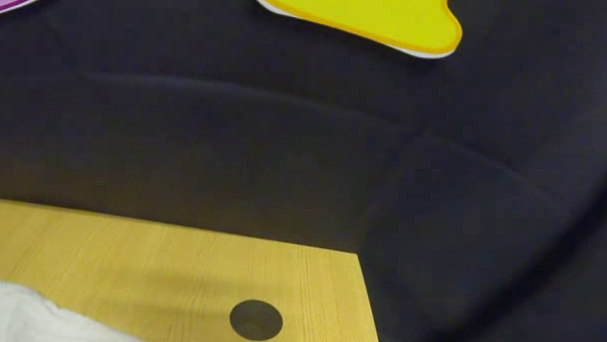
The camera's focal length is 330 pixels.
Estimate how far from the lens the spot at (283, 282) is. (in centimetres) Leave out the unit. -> 39.3
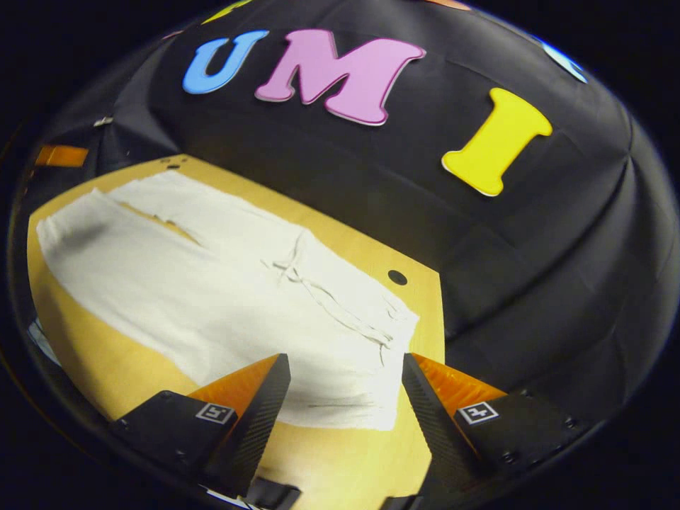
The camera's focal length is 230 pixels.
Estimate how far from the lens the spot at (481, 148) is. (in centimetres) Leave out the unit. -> 35.7
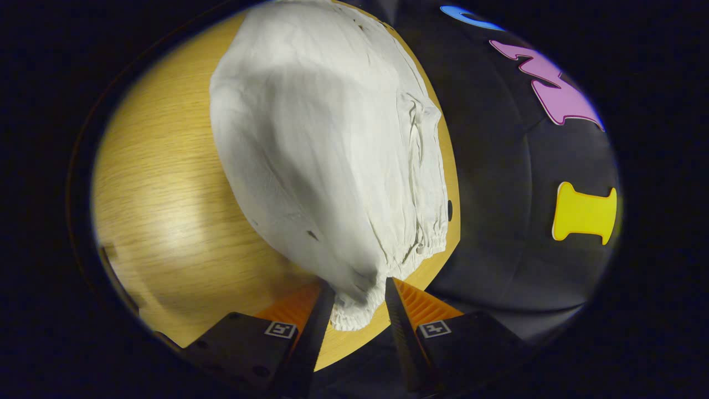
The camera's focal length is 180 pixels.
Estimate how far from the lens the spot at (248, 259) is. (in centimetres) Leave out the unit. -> 10.1
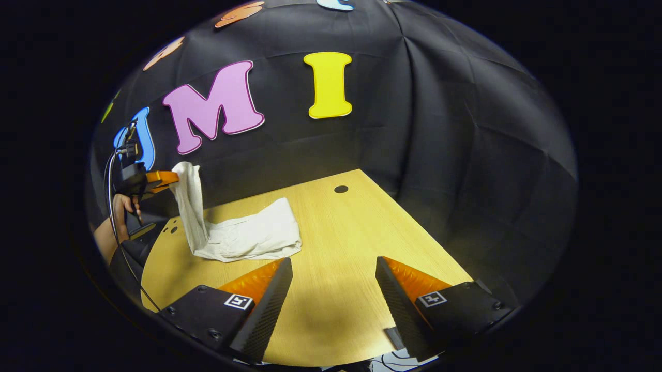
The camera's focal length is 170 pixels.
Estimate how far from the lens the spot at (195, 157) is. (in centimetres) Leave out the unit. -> 45.7
